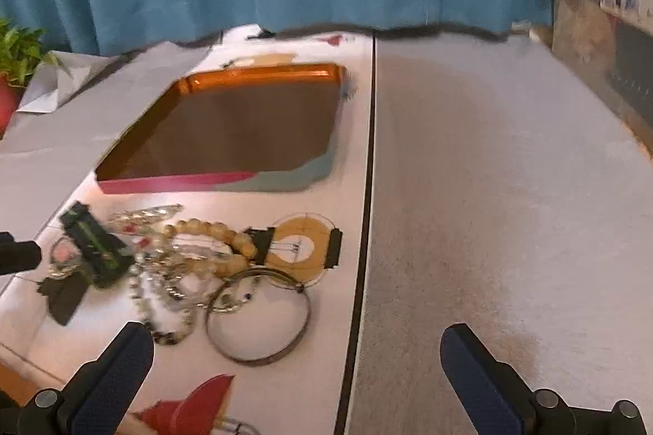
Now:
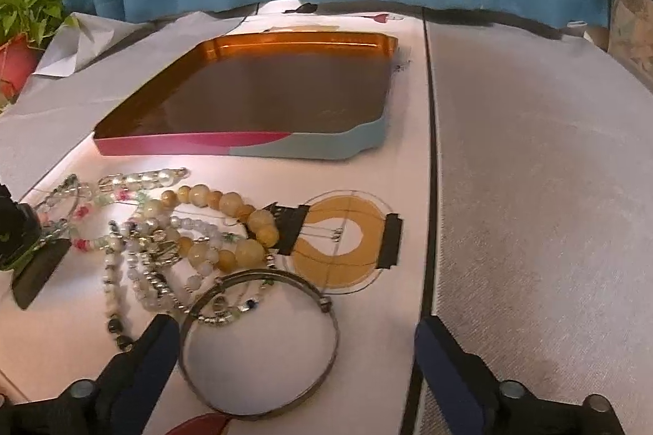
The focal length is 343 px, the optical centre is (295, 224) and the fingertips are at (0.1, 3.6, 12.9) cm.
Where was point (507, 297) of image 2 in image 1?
[422, 281]
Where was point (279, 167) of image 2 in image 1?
[252, 198]
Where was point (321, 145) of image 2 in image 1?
[281, 179]
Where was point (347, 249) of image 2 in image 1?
[303, 257]
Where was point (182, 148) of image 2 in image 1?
[174, 186]
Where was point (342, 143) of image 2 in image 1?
[297, 177]
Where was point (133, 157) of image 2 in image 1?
[134, 195]
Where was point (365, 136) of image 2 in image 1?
[315, 168]
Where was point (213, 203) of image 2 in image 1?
[205, 231]
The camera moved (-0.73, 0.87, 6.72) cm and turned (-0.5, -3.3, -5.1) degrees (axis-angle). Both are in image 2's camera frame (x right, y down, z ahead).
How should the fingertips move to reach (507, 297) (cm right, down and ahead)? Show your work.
Same point in image 1: (422, 281)
Lens distortion: too large to triangulate
Depth ≈ 12.5 cm
Right of the camera ≈ 9.1 cm
Down from the camera ≈ 3.1 cm
From the fingertips = (right, down, depth) - fingertips = (9.1, 3.1, 12.5) - (0.1, 3.6, 12.9) = (9.0, -0.5, -0.4) cm
Is that point where the fingertips would close? no
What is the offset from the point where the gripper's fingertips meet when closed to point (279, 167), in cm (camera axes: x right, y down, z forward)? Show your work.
Same point in image 1: (252, 198)
Lens distortion: small
Corrected for the turn = (252, 198) rotated by (0.5, 3.3, 5.1) degrees = (274, 192)
Shift in y = 192 - 167 = 25 px
Pixels from centre = 192 - 224 = -32 px
Depth = (focal length × move down - pixels from centre × move ahead) / shift = (343 × 0.87 - (-32) × 6.72) / 25 = (298.41 - (-215.04)) / 25 = 513.45 / 25 = 20.5 cm
Right of the camera = (x - centre x) × depth / focal length = (279 - 295) × 20.5 / 343 = -1.0 cm
Down from the camera = (y - centre y) × depth / focal length = (167 - 224) × 20.5 / 343 = -3.4 cm
From the fingertips = (right, down, depth) - fingertips = (-1.0, -3.4, 20.5) - (0.1, 3.6, 12.9) = (-1.1, -7.0, 7.6) cm
Is that point where the fingertips would close? no
